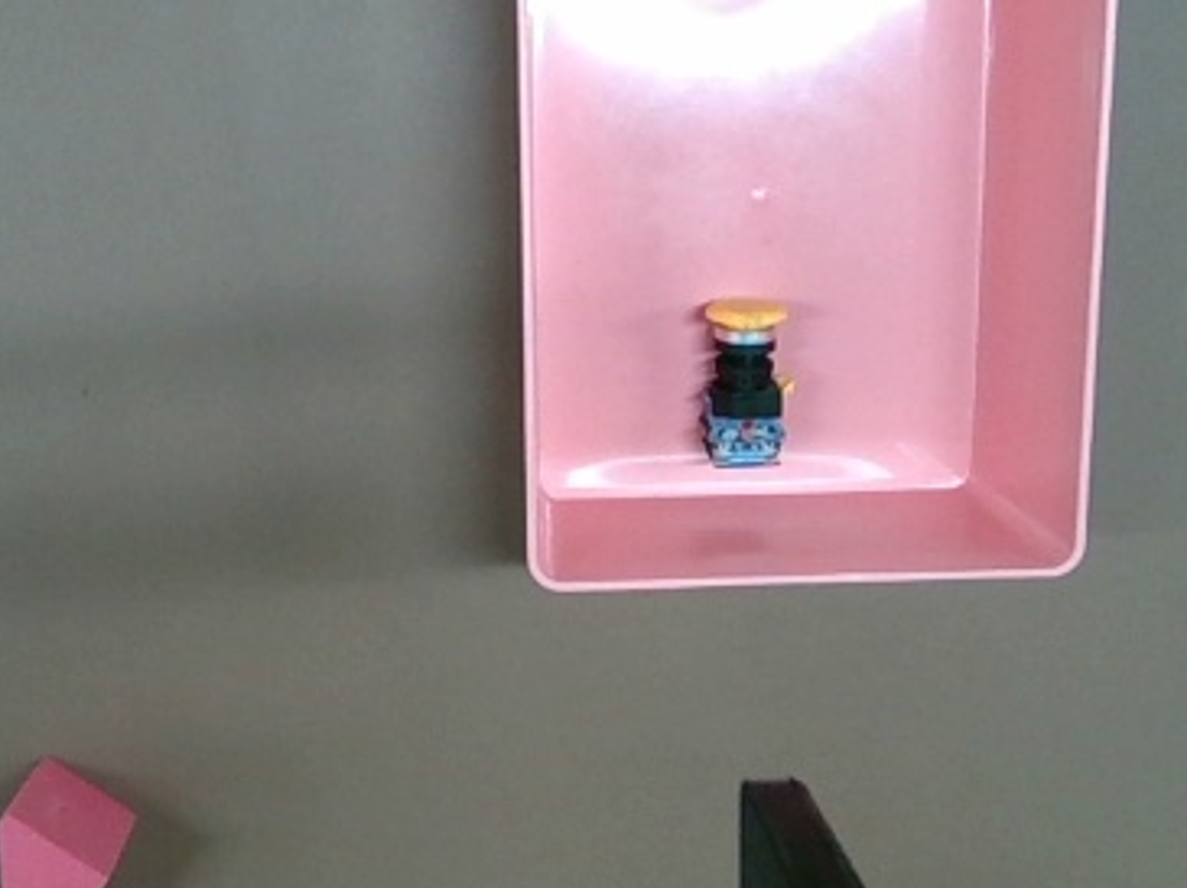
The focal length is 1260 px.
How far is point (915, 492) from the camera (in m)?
0.64
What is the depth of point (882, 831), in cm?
67.5
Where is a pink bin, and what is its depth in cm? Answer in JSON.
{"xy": [817, 27], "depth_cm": 60.1}
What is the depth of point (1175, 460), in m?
0.64
